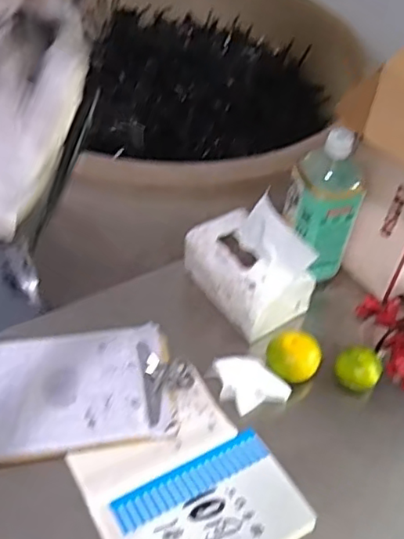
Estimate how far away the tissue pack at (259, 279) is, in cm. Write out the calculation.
Opposite edges: (213, 219), (295, 319)
Real size ≈ 16.4 cm
Apparent size = √((295 − 213)² + (319 − 219)²) = 129 px
Focal length ≈ 600 px
Depth = focal length × real size ÷ apparent size = 600 × 16.4 ÷ 129 = 76.3 cm
